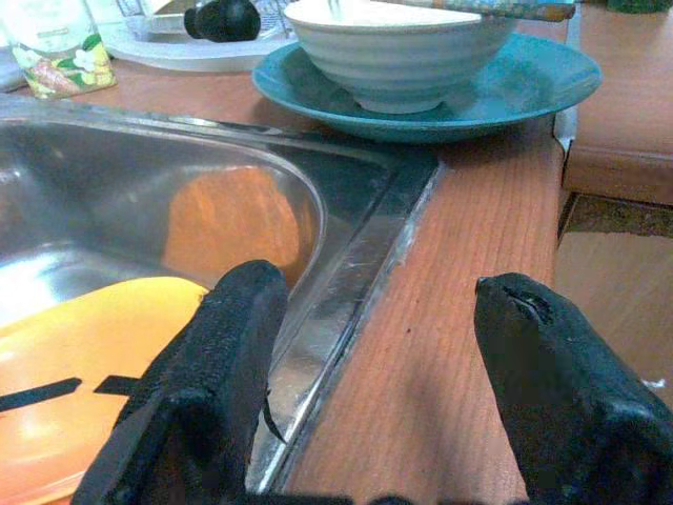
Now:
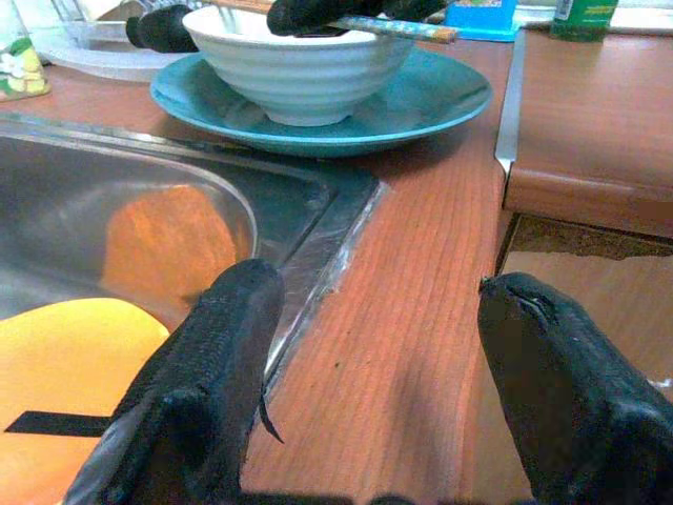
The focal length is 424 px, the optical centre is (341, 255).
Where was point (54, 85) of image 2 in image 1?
[119, 78]
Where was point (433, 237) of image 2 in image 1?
[495, 213]
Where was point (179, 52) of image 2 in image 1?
[234, 40]
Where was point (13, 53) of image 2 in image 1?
[85, 48]
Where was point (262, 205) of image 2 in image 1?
[328, 186]
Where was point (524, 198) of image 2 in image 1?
[582, 177]
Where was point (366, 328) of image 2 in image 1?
[434, 298]
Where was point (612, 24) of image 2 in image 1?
out of view
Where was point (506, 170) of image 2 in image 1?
[565, 149]
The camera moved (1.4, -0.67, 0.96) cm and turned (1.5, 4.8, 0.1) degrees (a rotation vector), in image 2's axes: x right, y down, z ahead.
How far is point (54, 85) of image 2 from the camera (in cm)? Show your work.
Same point in image 1: (119, 78)
Lens distortion: small
Without the rotation = (119, 78) rotated by (-1.5, -4.8, -0.1) degrees = (74, 83)
Parallax in x = 74 - 54 = 20 px
Pixels from centre = 74 - 341 = -267 px
Depth = (focal length * move right - pixels from centre * move ahead) / parallax = (424 * 1.4 - (-267) * 0.96) / 20 = (593.6 - (-256.32)) / 20 = 849.92 / 20 = 42.5 cm
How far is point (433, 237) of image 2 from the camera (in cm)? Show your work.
Same point in image 1: (495, 213)
Lens distortion: small
Without the rotation = (495, 213) rotated by (-1.5, -4.8, -0.1) degrees = (456, 225)
Parallax in x = 456 - 433 = 23 px
Pixels from centre = 456 - 341 = 115 px
Depth = (focal length * move right - pixels from centre * move ahead) / parallax = (424 * 1.4 - 115 * 0.96) / 23 = (593.6 - 110.4) / 23 = 483.2 / 23 = 21.0 cm
